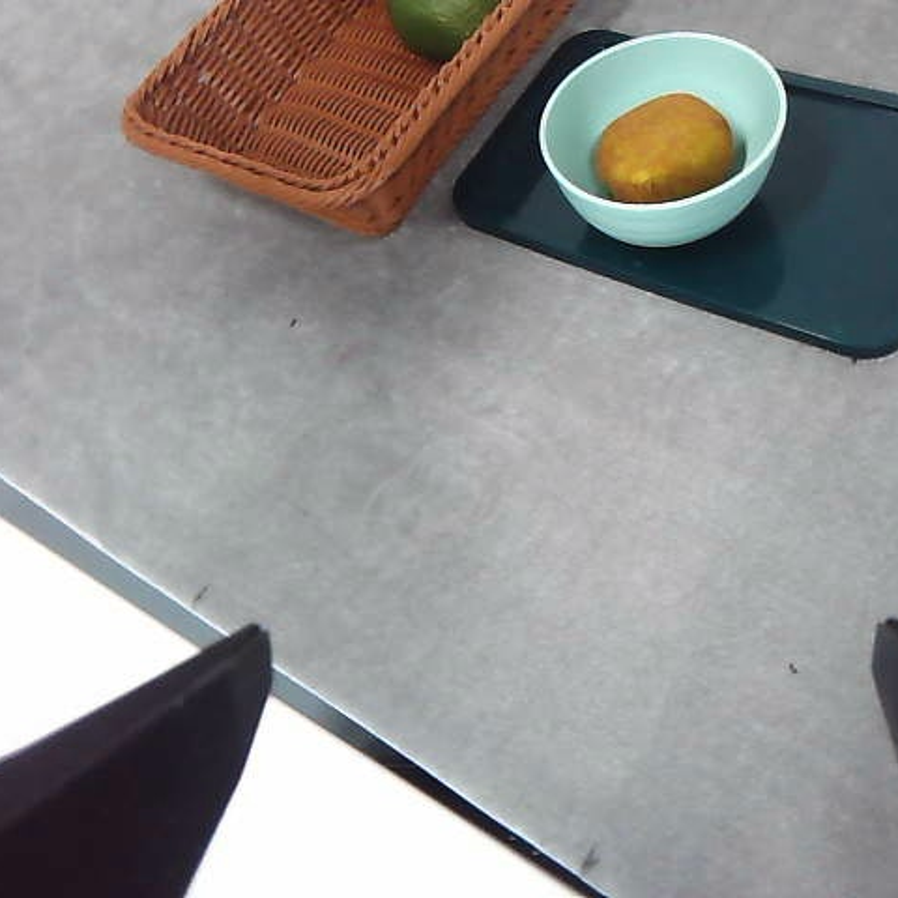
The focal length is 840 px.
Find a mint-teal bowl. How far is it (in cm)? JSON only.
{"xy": [749, 92], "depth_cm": 42.7}
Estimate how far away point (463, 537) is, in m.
0.391
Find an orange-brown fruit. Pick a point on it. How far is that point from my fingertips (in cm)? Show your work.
Where the fingertips would meet: at (579, 649), depth ≈ 12.3 cm
Orange-brown fruit: at (666, 148), depth ≈ 42.2 cm
Forward = object depth - fingertip depth = 42.2 - 12.3 = 29.9 cm
Right of the fingertips ≈ 4.6 cm
Down from the fingertips ≈ -17.9 cm
Total distance = sqrt(forward^2 + right^2 + down^2) = sqrt(29.9^2 + 4.6^2 + (-17.9)^2) = 35.2 cm
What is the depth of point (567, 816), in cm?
32.7
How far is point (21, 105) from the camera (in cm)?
61.8
